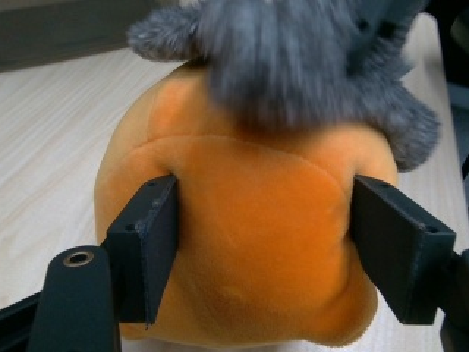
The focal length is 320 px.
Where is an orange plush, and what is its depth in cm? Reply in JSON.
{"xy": [268, 285], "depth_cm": 8.4}
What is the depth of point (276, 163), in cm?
7.9
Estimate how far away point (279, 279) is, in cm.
8.3
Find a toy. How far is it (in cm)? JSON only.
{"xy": [264, 122], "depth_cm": 7.5}
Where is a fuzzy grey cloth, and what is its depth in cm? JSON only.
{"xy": [271, 44], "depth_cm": 7.6}
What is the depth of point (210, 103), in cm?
8.1
